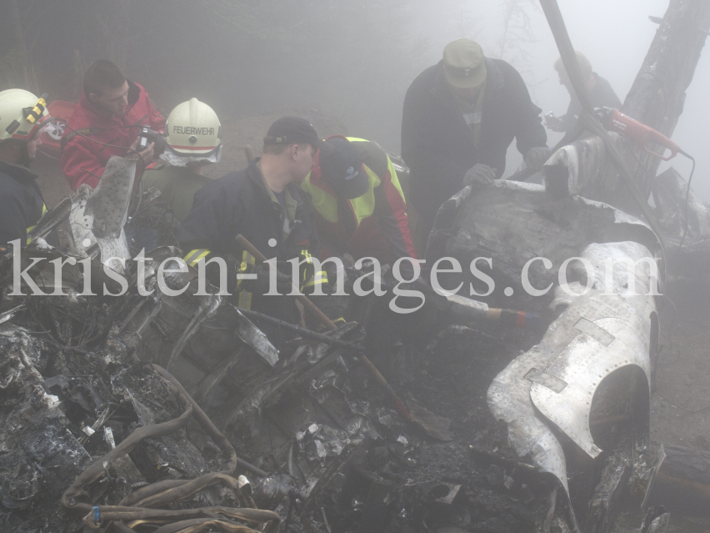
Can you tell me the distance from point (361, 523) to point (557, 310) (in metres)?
1.48

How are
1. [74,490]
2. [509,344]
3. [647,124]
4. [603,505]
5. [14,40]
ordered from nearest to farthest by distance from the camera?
[74,490] → [603,505] → [509,344] → [647,124] → [14,40]

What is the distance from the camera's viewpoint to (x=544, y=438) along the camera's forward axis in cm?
211

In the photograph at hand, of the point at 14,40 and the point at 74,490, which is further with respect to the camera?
the point at 14,40

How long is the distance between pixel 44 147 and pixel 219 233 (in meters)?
4.42

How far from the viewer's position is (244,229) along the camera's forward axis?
3024 millimetres

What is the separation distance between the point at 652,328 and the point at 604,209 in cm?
86

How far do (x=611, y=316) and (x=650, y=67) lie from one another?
16.0ft

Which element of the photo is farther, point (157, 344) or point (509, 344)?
point (509, 344)

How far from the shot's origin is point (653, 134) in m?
5.30

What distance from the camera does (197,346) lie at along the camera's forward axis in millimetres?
2338

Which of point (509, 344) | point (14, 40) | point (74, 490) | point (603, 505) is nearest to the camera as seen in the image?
point (74, 490)

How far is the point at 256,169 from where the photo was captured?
3.11 meters

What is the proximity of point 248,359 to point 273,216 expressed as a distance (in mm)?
1027

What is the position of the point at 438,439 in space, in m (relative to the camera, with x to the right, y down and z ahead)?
(0.43, 0.88, 2.61)

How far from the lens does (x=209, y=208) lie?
2.93m

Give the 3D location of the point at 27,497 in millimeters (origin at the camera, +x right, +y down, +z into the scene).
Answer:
(-1006, 708, 1510)

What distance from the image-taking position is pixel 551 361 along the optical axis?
95.6 inches

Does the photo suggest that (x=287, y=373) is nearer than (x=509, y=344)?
Yes

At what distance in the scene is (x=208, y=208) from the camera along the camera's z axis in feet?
9.61

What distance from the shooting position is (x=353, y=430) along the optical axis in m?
2.47

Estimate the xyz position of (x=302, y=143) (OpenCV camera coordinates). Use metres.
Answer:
(-0.32, -0.75, 3.11)

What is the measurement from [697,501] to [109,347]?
12.0 ft
